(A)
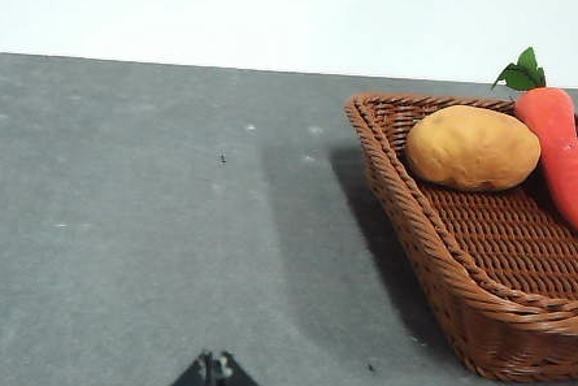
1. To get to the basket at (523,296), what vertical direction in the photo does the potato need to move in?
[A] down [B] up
[A] down
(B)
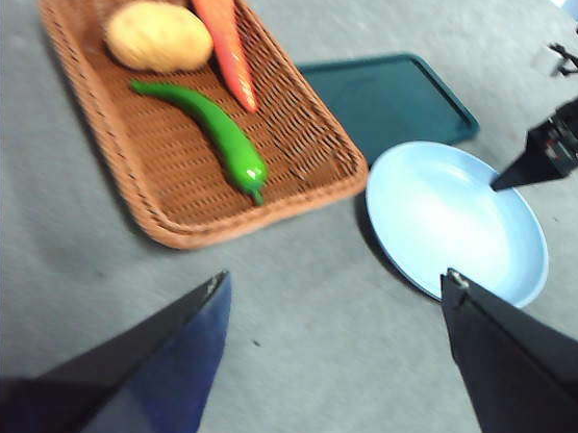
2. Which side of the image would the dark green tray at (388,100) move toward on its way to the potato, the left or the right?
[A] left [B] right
[A] left
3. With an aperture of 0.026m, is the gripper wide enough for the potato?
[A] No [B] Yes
[A] No
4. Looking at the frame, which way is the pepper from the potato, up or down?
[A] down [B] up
[A] down
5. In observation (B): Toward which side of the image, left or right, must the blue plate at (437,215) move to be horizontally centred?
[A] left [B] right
[A] left
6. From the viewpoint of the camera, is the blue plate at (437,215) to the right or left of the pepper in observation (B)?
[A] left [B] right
[B] right
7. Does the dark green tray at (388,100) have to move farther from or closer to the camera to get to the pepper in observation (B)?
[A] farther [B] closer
[B] closer
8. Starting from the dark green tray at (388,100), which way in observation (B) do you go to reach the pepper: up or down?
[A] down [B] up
[A] down
